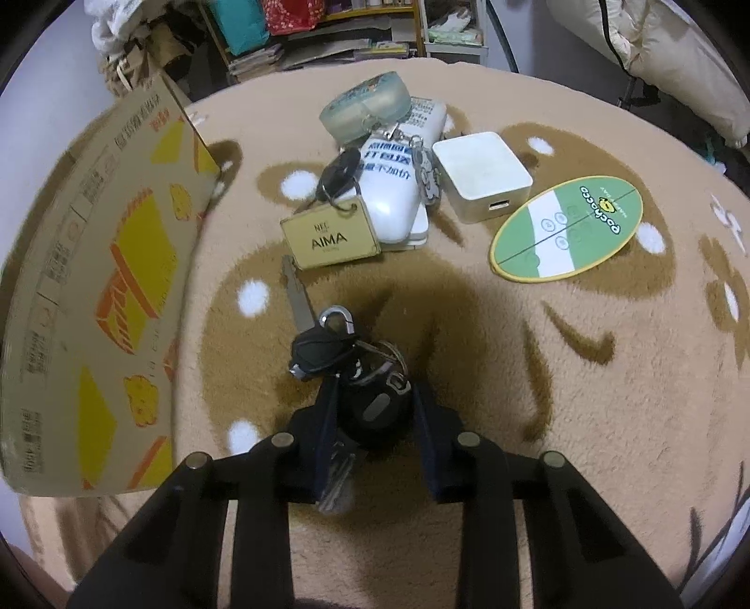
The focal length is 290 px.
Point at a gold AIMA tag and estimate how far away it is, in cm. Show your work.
Location: (331, 239)
Edges: (323, 203), (336, 264)
Apparent span = sqrt((336 - 323)^2 + (264 - 203)^2) = 62 px
Actual span ≈ 3.1 cm
Depth = focal length * actual span / apparent span = 290 * 3.1 / 62 = 14.5 cm
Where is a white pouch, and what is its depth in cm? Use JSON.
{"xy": [396, 197], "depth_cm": 12.7}
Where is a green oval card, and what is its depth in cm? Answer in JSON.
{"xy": [567, 223], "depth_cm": 13.2}
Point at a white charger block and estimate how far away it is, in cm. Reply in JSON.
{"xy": [483, 176], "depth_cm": 13.4}
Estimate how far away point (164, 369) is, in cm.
13.2
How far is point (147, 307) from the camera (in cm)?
12.3
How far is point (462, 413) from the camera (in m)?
0.115
